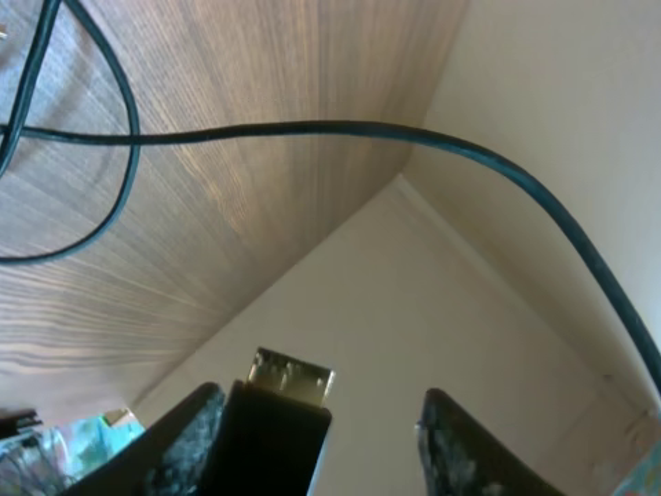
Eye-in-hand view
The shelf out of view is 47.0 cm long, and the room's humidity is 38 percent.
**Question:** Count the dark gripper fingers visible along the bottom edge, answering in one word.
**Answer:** Two

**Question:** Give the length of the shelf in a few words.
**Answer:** 47.0 cm

**Question:** What's the camera's distance to the black plug @ [280, 422] in cm? No need to be exact.
**Answer:** ~8 cm

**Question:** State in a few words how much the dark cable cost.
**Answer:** Can't tell from the photo.

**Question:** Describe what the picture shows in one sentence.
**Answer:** A tilted close-up shows a dark cable curving across a wood-grain surface and a pale wall, with a black plug with a metal end near the dark gripper fingers at the bottom.

